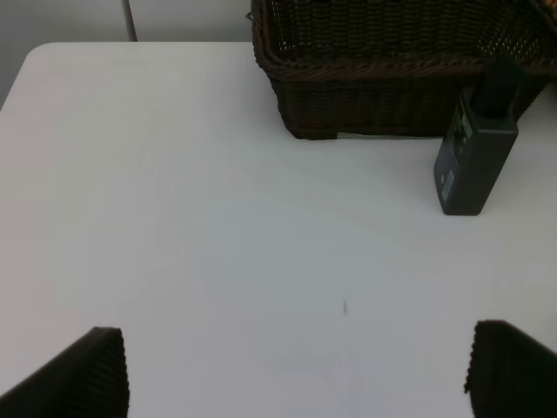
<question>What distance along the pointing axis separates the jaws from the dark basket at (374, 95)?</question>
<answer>15.1 in</answer>
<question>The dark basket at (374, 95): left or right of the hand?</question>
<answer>Right</answer>
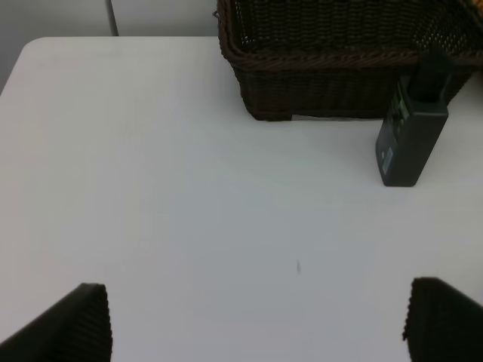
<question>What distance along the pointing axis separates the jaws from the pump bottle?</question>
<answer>11.8 in</answer>
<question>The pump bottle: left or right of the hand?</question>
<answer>Right</answer>
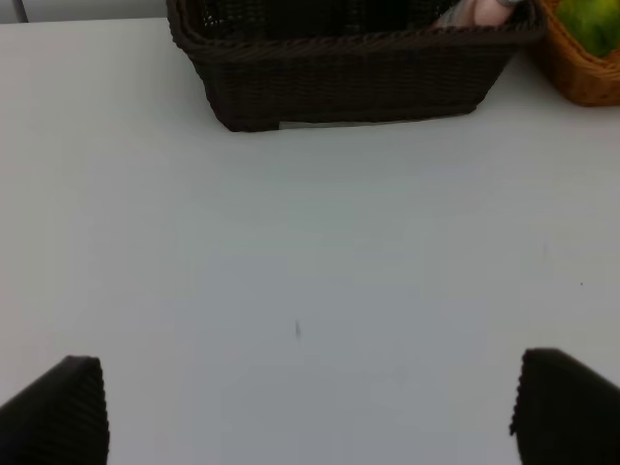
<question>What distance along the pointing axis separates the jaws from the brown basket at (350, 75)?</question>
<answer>15.5 in</answer>
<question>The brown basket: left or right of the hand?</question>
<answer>Right</answer>
